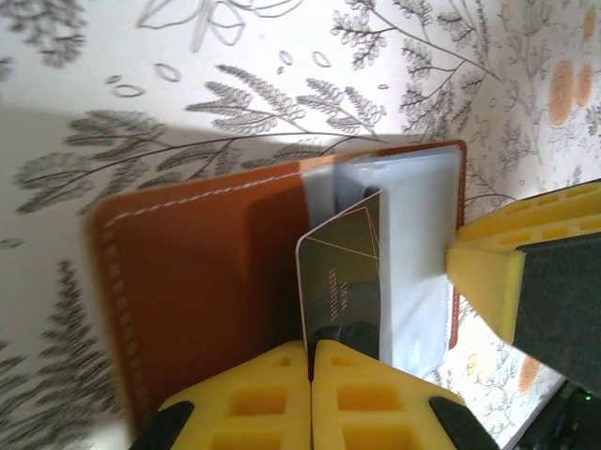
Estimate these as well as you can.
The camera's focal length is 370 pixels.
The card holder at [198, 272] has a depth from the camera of 9.4 centimeters.
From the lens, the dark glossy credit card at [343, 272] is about 10.0 centimeters away.
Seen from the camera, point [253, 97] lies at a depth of 9.9 centimeters.
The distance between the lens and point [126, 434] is 9.4 centimeters.
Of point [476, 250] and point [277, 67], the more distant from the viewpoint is point [476, 250].
